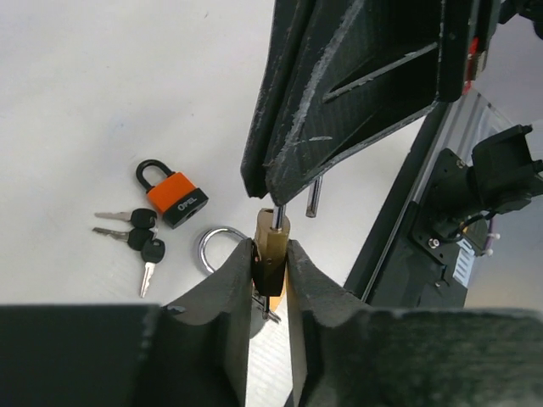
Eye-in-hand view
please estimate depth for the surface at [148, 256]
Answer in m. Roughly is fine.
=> 0.30 m.
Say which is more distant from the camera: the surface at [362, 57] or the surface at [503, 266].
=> The surface at [503, 266].
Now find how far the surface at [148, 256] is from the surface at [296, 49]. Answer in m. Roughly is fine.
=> 0.25 m.
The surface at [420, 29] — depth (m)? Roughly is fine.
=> 0.12 m.
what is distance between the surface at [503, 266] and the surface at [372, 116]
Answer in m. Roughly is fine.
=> 0.52 m.
